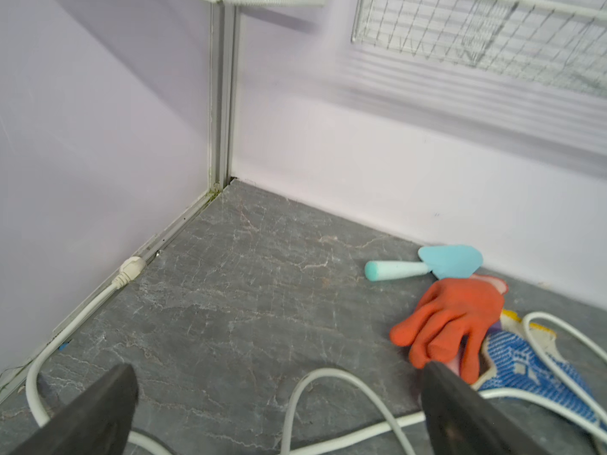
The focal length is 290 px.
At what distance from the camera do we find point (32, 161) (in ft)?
0.779

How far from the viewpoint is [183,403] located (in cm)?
25.7

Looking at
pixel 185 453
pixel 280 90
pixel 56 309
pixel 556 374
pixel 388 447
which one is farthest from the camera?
pixel 280 90

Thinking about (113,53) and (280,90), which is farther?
(280,90)

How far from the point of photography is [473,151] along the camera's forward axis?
45.2cm

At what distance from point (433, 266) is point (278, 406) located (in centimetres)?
30.2

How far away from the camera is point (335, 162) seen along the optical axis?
0.511m

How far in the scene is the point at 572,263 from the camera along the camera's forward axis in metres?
0.495

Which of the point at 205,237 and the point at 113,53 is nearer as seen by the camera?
the point at 113,53

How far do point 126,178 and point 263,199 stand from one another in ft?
0.761

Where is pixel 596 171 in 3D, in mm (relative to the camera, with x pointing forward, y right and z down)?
(431, 392, -72)

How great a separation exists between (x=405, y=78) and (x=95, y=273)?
493mm

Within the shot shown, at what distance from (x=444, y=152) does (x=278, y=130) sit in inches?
10.56

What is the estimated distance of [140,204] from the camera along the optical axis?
38.9 cm

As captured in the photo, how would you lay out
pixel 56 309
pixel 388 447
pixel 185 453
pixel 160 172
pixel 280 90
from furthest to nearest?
1. pixel 280 90
2. pixel 160 172
3. pixel 56 309
4. pixel 388 447
5. pixel 185 453

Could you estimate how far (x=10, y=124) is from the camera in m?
0.213

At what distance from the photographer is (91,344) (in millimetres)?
271

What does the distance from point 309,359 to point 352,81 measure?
0.369 metres

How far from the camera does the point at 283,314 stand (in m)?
0.350

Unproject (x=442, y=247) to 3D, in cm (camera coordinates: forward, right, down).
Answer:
(48.5, 21.7, 2.9)

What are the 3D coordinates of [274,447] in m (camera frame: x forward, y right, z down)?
(0.251, -0.026, 0.176)

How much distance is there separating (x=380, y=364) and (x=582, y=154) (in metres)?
0.382

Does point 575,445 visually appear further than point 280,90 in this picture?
No
